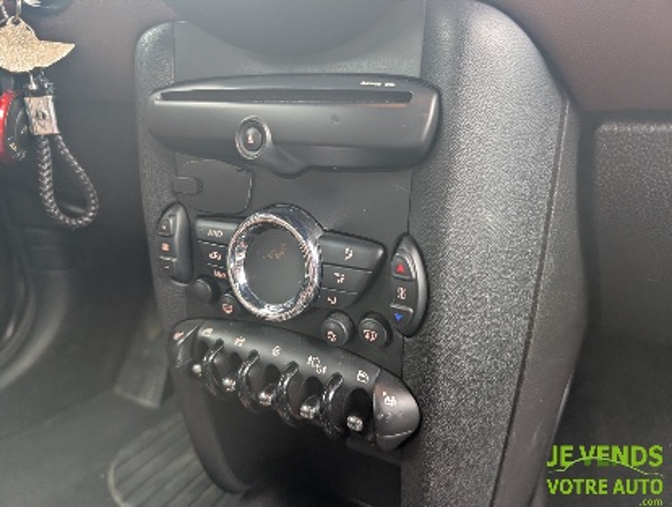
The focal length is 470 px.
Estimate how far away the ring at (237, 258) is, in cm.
26.0
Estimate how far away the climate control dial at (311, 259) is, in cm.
26.0
